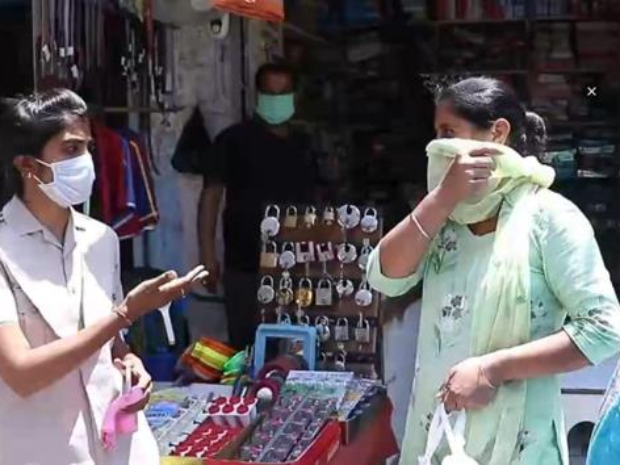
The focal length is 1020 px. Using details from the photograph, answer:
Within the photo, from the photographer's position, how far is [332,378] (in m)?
3.77

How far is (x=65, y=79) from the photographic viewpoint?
451 centimetres

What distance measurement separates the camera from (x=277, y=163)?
16.1 ft

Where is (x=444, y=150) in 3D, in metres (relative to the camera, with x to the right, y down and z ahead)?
(0.28, -0.17, 2.12)

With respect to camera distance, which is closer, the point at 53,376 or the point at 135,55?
the point at 53,376

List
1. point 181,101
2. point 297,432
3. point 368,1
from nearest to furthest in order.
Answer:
point 297,432
point 181,101
point 368,1

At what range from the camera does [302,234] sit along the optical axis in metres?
4.15

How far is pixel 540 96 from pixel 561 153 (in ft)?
2.13

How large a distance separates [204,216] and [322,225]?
3.77 ft

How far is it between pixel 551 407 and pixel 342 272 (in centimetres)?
211

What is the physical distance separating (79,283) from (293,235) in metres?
2.02

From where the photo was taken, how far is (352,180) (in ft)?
23.7

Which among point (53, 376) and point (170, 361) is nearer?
point (53, 376)

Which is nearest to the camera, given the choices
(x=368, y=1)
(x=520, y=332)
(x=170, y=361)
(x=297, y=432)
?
(x=520, y=332)

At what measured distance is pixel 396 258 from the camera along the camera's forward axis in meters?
2.13

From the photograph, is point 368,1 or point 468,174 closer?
point 468,174

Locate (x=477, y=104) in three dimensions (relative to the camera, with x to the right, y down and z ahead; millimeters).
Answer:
(342, -262, 2095)

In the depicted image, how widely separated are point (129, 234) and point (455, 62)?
3.27 meters

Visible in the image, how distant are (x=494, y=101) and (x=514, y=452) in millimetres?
704

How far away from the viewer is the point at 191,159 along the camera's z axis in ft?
17.2

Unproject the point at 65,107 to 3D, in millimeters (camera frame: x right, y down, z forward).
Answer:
(-535, -274, 2232)

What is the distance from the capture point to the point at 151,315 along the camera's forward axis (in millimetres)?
4591

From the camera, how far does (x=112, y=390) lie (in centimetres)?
219
